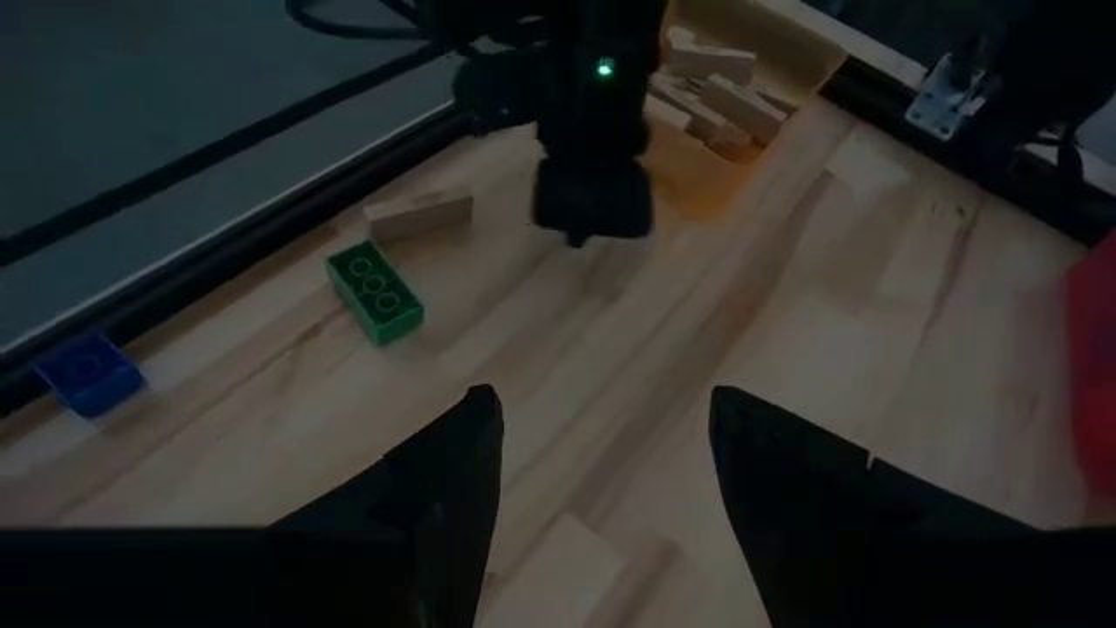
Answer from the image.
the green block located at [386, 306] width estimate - 34 mm
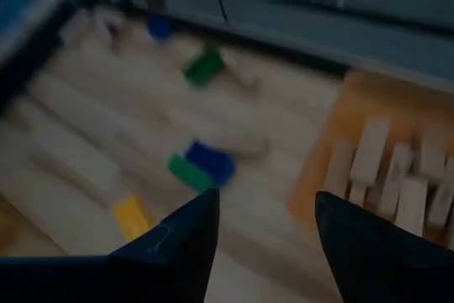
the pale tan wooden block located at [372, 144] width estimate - 26 mm
